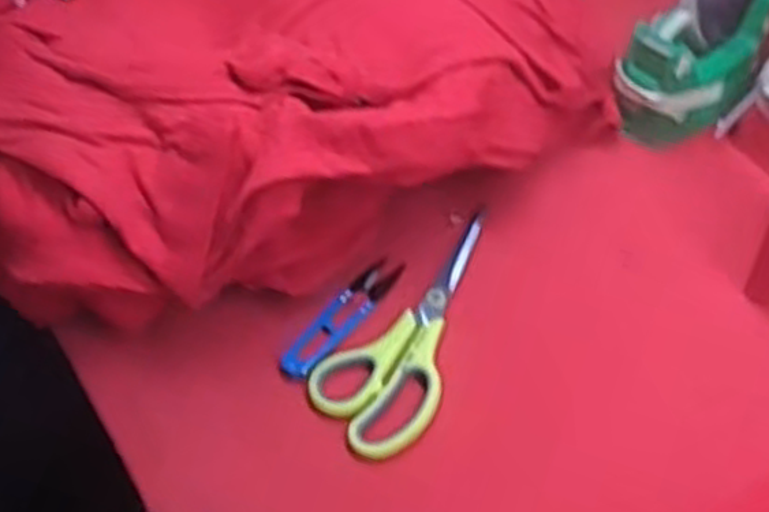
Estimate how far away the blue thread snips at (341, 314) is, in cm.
59.8
